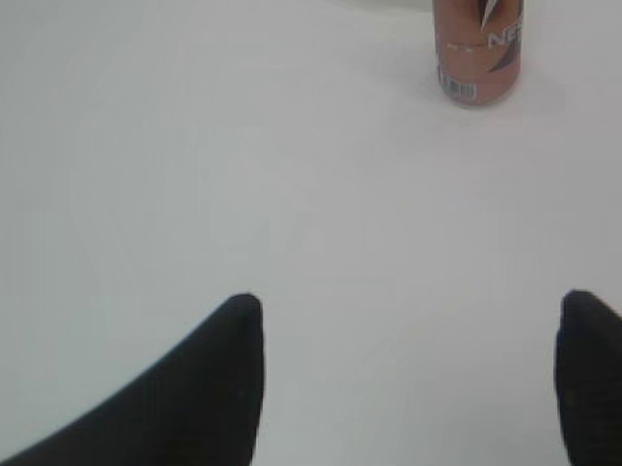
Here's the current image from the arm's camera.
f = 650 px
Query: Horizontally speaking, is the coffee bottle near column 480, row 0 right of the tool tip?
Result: yes
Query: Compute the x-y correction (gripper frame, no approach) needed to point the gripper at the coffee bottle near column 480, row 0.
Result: Shift 46 millimeters right and 27 millimeters up.
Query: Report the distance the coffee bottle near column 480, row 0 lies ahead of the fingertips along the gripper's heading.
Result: 300 millimeters or so.
